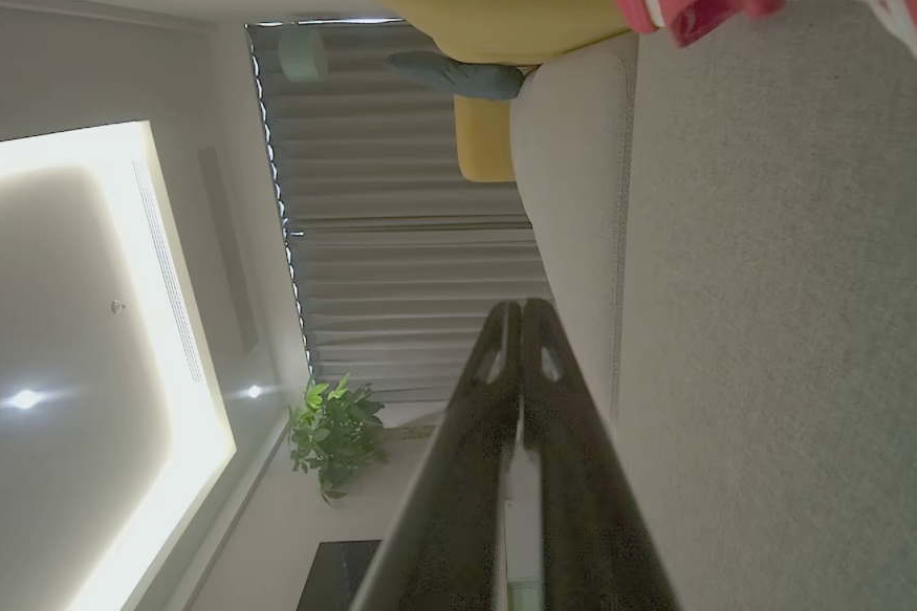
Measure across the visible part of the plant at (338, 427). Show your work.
Physical span ≈ 71.7 cm
Opposite edges: (293, 465), (371, 400)
Apparent span = √((371 − 293)² + (465 − 400)²) = 102 px
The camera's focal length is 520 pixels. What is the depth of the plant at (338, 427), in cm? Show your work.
Depth = focal length × physical span / apparent span = 520 × 71.7 / 102 = 365.5 cm
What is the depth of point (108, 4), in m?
2.35
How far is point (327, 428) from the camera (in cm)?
359.5
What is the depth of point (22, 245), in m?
2.09
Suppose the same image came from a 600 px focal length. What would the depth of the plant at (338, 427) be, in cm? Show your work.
Depth = focal length × physical span / apparent span = 600 × 71.7 / 102 = 421.8 cm
